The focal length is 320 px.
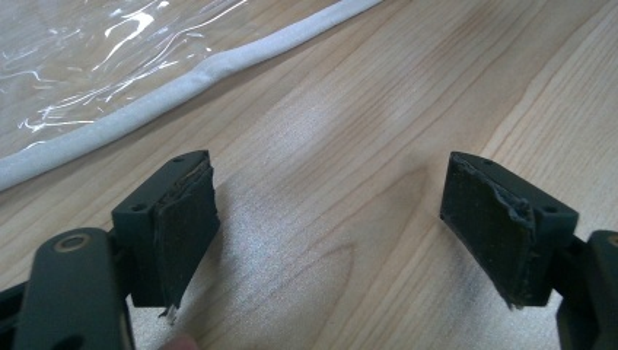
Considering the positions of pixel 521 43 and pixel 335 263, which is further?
pixel 521 43

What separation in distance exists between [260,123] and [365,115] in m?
0.041

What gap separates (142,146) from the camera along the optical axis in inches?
4.51

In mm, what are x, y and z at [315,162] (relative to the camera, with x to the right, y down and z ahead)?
(2, -5, 115)

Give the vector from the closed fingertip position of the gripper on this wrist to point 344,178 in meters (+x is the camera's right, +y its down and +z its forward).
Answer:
(0.003, -0.001, 0.001)

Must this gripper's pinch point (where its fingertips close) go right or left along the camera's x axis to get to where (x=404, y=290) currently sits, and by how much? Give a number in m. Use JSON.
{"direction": "right", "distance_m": 0.020}

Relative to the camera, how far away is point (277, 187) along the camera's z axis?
11.0 centimetres

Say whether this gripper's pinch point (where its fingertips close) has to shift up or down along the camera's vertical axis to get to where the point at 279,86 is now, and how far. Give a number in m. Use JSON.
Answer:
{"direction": "up", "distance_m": 0.038}

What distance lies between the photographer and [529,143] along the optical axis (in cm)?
12.3

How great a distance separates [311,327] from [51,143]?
0.107 metres

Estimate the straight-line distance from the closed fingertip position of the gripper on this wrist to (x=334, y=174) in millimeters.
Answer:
3

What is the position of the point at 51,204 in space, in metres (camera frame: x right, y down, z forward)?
(-0.086, 0.010, 0.104)

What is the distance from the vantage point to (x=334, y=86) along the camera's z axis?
13.0 centimetres

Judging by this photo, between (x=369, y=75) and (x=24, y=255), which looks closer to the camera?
(x=24, y=255)

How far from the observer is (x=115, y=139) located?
0.373 feet

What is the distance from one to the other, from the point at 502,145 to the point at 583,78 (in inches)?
2.27

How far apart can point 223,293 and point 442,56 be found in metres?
0.131

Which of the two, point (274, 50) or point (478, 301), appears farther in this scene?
point (274, 50)

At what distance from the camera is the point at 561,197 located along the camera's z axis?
114 mm

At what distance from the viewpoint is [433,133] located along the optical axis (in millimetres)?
122

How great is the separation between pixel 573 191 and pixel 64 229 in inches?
6.95

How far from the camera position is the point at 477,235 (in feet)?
0.245

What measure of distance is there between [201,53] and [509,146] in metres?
0.130

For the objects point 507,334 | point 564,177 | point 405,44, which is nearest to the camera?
point 507,334

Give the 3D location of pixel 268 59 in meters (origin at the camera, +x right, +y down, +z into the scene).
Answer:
(-0.017, -0.049, 0.134)

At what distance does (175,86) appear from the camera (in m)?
0.120

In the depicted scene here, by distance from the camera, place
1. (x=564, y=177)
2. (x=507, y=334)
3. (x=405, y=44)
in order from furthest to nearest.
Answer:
(x=405, y=44) > (x=564, y=177) > (x=507, y=334)
